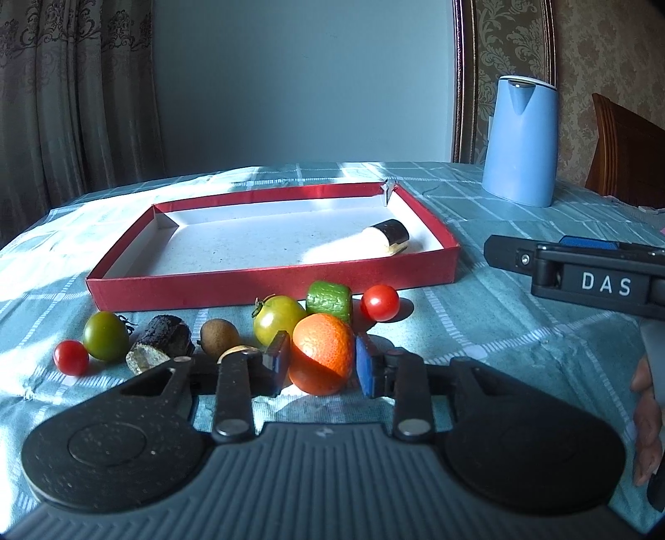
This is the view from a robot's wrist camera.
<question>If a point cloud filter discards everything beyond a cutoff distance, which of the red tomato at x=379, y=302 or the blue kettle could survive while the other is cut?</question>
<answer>the red tomato</answer>
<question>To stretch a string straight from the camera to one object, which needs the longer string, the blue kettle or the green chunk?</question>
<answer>the blue kettle</answer>
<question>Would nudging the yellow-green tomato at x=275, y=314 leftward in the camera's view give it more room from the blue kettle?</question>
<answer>yes</answer>
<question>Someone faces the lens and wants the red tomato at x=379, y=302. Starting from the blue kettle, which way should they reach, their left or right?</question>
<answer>right</answer>
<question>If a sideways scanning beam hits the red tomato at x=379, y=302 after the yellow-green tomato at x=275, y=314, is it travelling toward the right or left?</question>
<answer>right</answer>
